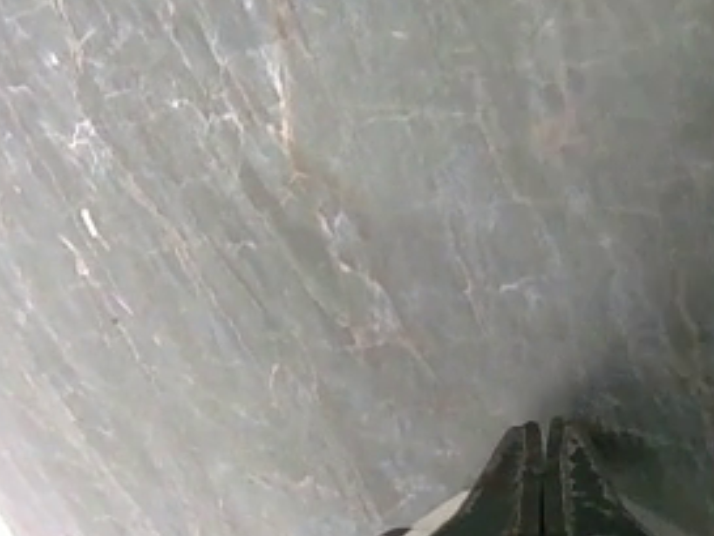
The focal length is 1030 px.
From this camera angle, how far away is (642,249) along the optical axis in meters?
0.116

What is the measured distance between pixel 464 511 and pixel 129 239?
153mm

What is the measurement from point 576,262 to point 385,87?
3.5 cm

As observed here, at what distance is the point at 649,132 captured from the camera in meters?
0.107

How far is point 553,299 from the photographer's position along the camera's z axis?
0.134 meters

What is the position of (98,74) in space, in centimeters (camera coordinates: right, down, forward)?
(-4.8, -3.6, 20.8)

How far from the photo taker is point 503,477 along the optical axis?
11.5 cm

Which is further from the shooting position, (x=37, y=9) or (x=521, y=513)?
(x=37, y=9)

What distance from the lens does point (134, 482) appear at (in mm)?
357

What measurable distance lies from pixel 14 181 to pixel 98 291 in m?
0.035

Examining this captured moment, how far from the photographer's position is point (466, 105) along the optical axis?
128 mm

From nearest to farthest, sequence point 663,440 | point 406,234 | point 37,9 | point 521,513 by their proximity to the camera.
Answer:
point 521,513 → point 663,440 → point 406,234 → point 37,9

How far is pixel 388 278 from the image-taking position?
164mm

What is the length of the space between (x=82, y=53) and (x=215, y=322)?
6.0 centimetres

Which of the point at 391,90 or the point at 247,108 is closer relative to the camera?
the point at 391,90

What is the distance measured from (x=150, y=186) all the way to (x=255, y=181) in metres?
0.043

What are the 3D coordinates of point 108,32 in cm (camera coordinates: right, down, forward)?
(-4.3, -4.2, 19.6)

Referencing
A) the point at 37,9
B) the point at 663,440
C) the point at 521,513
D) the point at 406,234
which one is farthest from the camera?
the point at 37,9

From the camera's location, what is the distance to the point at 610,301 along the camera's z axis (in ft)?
0.411

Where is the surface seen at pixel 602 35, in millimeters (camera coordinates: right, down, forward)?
(26, -24, 105)

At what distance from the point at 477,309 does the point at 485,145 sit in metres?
0.029

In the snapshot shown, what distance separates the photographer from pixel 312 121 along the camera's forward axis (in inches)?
6.21
